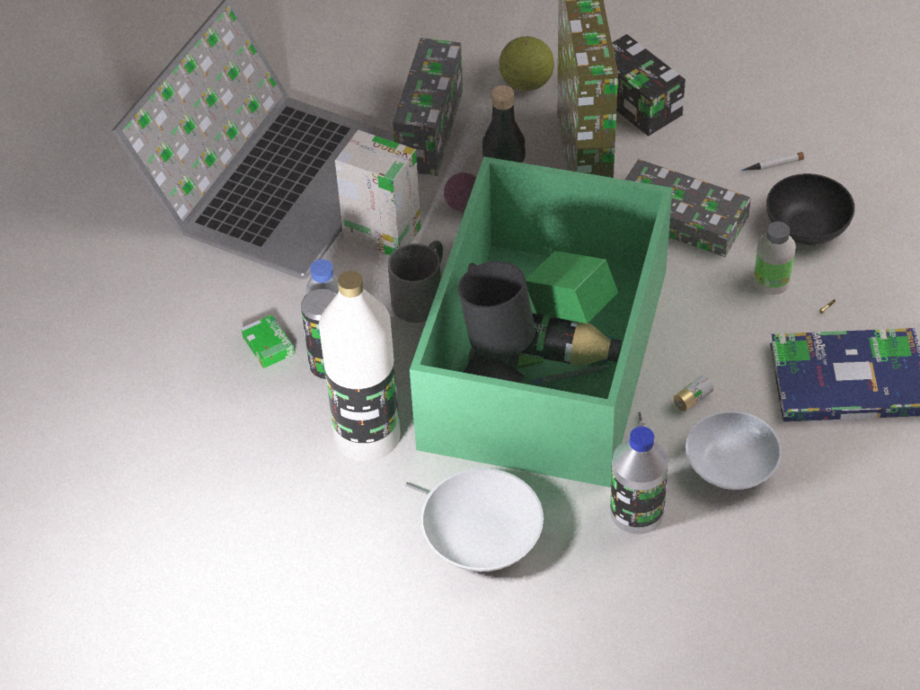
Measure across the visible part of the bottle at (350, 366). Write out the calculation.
Physical span: about 8.6 cm
Endpoints: (325, 370), (394, 361)
Span in pixels = sqrt((394 - 325)^2 + (370 - 361)^2) = 70 px
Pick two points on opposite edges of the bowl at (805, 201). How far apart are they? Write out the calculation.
Physical span: about 11.7 cm
Endpoints: (780, 180), (842, 233)
Span in pixels = sqrt((842 - 780)^2 + (233 - 180)^2) = 82 px
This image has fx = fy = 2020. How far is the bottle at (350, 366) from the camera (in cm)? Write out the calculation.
Distance from the camera = focal length * physical span / span in pixels = 2020 * 8.6 / 70 = 248.2 cm
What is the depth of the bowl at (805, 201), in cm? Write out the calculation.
Distance from the camera = focal length * physical span / span in pixels = 2020 * 11.7 / 82 = 288.2 cm
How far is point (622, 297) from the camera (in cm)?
280.6
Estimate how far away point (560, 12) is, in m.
2.86
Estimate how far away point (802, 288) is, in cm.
281.0
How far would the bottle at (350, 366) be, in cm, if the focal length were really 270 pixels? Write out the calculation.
Distance from the camera = focal length * physical span / span in pixels = 270 * 8.6 / 70 = 33.2 cm
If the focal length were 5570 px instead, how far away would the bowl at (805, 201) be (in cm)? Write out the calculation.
Distance from the camera = focal length * physical span / span in pixels = 5570 * 11.7 / 82 = 794.7 cm
